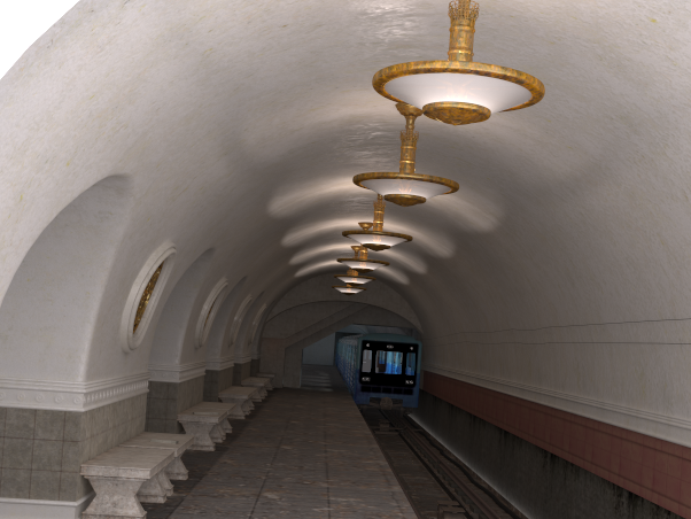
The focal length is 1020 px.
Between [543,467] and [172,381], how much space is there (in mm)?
5928

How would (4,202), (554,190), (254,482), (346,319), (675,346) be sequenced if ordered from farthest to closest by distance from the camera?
(346,319) > (254,482) > (554,190) > (675,346) > (4,202)

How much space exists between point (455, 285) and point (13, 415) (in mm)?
14045

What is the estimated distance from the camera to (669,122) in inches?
288

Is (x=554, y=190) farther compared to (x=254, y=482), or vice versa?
(x=254, y=482)

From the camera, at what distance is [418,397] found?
33.7 metres

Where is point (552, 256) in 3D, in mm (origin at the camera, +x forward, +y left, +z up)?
(13010, -2667, 38)

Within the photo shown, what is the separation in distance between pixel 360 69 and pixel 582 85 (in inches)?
70.8

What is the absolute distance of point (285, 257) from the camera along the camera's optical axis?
72.9 feet

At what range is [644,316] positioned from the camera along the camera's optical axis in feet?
34.5

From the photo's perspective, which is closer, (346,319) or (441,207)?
(441,207)

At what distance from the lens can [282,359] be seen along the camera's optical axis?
35.0 meters

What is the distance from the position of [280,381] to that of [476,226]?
2067 cm

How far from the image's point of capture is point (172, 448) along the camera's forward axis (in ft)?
34.9

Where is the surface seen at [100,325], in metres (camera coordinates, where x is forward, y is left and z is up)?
(9.21, 2.18, -0.59)

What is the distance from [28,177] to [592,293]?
7.93 m

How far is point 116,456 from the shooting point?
9.68 meters

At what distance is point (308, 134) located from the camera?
1048cm

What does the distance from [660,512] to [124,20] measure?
770 centimetres

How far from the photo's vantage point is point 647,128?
25.2 feet

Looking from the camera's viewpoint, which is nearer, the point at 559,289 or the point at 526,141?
the point at 526,141

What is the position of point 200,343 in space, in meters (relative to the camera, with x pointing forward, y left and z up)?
(16.41, 2.32, -1.36)

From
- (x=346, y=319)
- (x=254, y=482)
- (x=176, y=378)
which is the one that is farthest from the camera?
(x=346, y=319)
